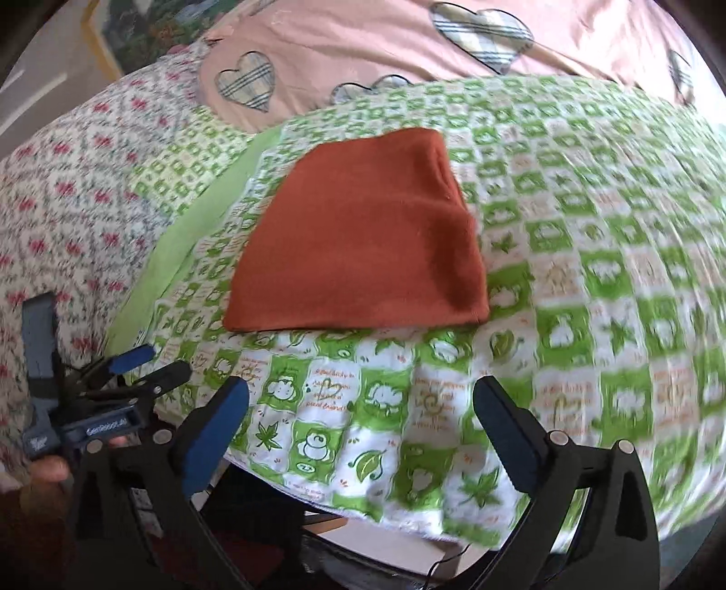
How far do you reckon the spot at pixel [586, 182] is from the spot at pixel [549, 262] in centimeters?
Answer:
Somewhere around 13.1 cm.
What depth would a depth sensor at the camera report for the spot at pixel [307, 405] in centimeters?
Answer:
Maybe 19.2 cm.
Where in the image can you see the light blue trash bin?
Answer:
I'd need a view that shows the light blue trash bin, and this one doesn't.
Camera distance of the folded rust-orange cloth at [363, 240] in centimeters?
Answer:
Roughly 22.3 cm.
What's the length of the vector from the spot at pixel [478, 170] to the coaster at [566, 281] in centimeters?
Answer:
I can't spot any coaster.
